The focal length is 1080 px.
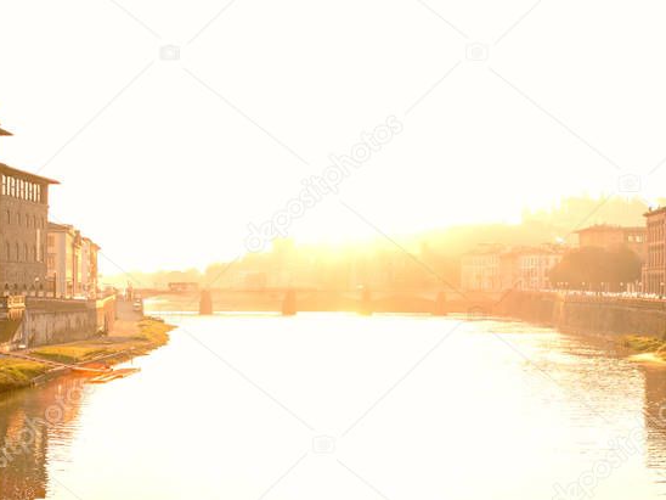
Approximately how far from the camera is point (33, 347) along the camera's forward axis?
7742cm

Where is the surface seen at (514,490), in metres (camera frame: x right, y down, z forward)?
(6.08, 8.09, 36.76)

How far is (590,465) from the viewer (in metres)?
41.0

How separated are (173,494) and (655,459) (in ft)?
61.9

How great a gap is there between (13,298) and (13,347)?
346cm

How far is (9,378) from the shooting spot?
57664mm

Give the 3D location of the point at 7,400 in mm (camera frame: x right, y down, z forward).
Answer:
(-16254, 7542, 52967)

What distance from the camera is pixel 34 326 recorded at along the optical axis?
78468 millimetres

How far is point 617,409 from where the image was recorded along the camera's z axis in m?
55.5

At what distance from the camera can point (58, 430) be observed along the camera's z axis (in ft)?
149

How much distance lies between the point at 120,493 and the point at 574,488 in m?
15.4

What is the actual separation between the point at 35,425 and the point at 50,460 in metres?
7.47

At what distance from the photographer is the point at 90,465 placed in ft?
127

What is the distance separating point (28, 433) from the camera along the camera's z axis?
144ft

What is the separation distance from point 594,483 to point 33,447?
20871mm

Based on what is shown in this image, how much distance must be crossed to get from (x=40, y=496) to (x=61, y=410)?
1857cm

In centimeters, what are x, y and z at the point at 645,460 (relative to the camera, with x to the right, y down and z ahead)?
(1183, 798, 4183)

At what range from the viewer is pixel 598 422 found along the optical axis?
51.3 meters
